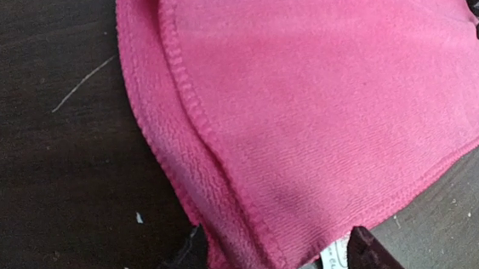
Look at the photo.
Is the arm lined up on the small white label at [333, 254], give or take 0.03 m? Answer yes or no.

no

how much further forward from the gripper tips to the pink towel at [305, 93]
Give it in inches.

1.9 in

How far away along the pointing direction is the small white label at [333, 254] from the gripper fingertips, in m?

0.013 m

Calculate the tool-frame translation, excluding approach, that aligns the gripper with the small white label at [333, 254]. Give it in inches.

right: 1.0 in / down: 1.2 in

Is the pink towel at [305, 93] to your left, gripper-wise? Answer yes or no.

no

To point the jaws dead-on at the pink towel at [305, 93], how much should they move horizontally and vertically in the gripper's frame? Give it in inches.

right: 0.5 in / up: 1.4 in

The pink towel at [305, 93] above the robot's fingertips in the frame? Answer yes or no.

yes

